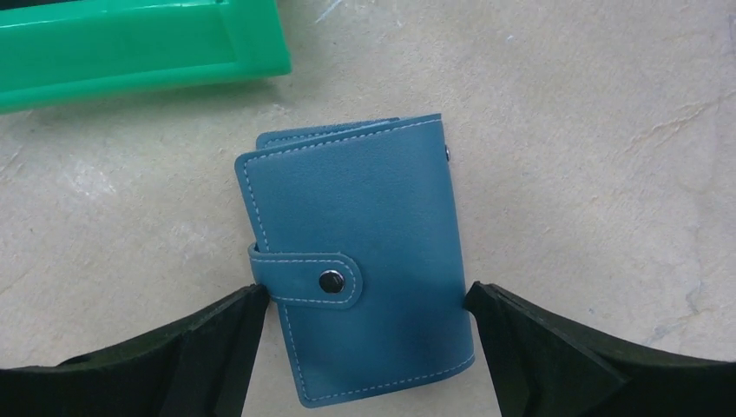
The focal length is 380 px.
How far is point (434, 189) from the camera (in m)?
0.138
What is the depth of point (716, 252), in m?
0.172
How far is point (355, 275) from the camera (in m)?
0.137
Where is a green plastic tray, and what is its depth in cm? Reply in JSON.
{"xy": [85, 48], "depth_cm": 10.7}
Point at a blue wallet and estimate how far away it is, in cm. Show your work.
Location: (345, 184)
Edge pixels: (254, 275), (459, 243)
Apparent span = √((459 - 254)² + (275 - 243)²) = 207 px
Actual span ≈ 7.8 cm
Distance = focal length · actual span / apparent span = 380 · 7.8 / 207 = 14.3 cm
